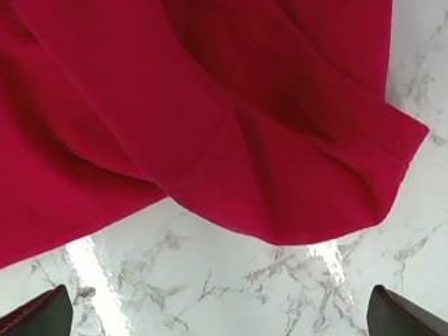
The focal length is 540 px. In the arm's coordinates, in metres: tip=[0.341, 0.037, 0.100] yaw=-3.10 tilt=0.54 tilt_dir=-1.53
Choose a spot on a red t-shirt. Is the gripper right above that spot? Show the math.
Red t-shirt: pixel (18, 71)
Where the gripper would land: (219, 232)
Gap right in the image ≈ -0.079 m
Gap up in the image ≈ 0.060 m
Image right, in the arm's axes = (cos(yaw), sin(yaw)) = (cos(-3.10), sin(-3.10)) = (-0.999, -0.042)
Image up, in the arm's axes = (-sin(yaw), cos(yaw)) = (0.042, -0.999)
Move = gap right × image right + gap up × image up = -0.079 × (-0.999, -0.042) + 0.060 × (0.042, -0.999) = (0.081, -0.057) m
Goal = tip + move = (0.341, 0.037) + (0.081, -0.057) = (0.422, -0.020) m
Distance to move = √(0.081² + (-0.057)²) = 0.099 m
Lined up (within 0.02 m)? 0.099 ≥ 0.02, so no
